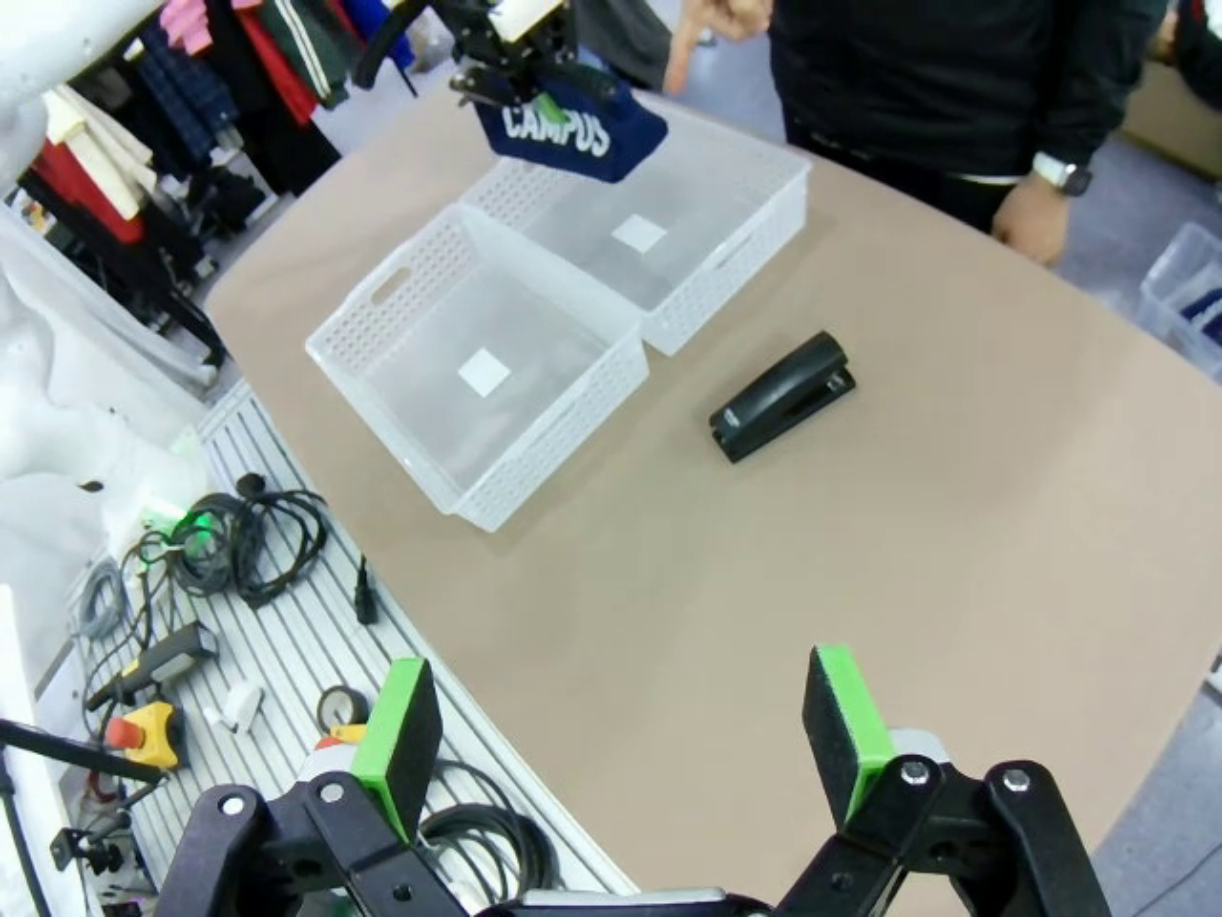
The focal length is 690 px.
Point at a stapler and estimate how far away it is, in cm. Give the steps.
Position in the image: (783, 396)
Edge pixels: (715, 437), (845, 354)
Span in pixels = √((845 - 715)² + (437 - 354)²) = 154 px
True span ≈ 11.6 cm
Distance = focal length · true span / span in pixels = 690 · 11.6 / 154 = 52.0 cm
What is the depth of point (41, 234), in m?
1.704
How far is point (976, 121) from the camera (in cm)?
56.6
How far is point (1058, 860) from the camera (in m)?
0.069
